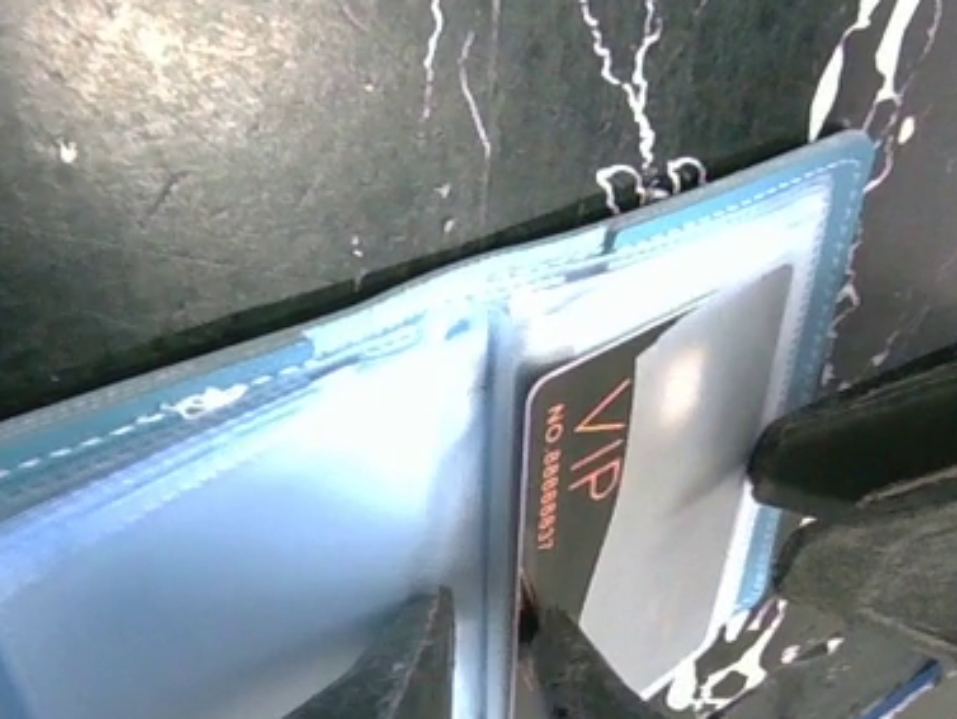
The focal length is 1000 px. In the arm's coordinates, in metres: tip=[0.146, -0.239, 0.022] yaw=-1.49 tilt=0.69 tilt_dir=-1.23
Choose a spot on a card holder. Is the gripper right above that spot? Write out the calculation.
Card holder: pixel (87, 590)
Where the gripper would land: (487, 621)
Error right in the picture ≈ -0.051 m
Error up in the picture ≈ 0.040 m
Picture right, in the arm's axes = (cos(yaw), sin(yaw)) = (cos(-1.49), sin(-1.49)) = (0.081, -0.997)
Picture up, in the arm's axes = (-sin(yaw), cos(yaw)) = (0.997, 0.081)
Move = error right · picture right + error up · picture up = -0.051 · (0.081, -0.997) + 0.040 · (0.997, 0.081) = (0.036, 0.054) m
New position = tip + move = (0.146, -0.239) + (0.036, 0.054) = (0.182, -0.185) m
Length of the move = √(0.036² + 0.054²) = 0.065 m
Lined up (within 0.02 m)? 0.065 ≥ 0.02, so no
